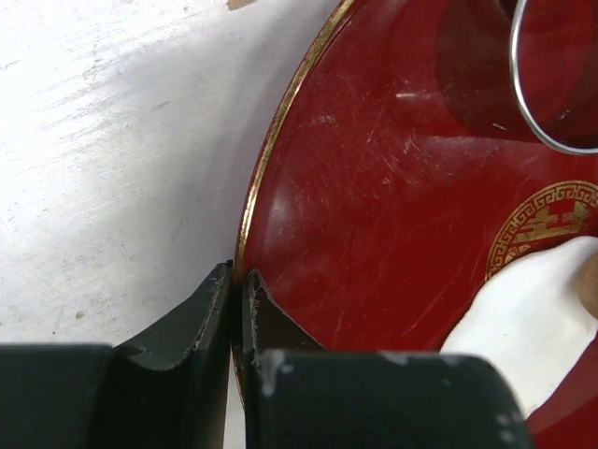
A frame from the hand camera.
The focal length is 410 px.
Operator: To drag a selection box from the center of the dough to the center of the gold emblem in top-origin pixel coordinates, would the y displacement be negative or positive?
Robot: negative
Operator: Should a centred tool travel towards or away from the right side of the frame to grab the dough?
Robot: towards
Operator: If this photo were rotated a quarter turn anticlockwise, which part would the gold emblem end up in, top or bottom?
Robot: top
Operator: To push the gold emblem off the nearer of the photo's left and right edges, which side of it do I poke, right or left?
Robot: left
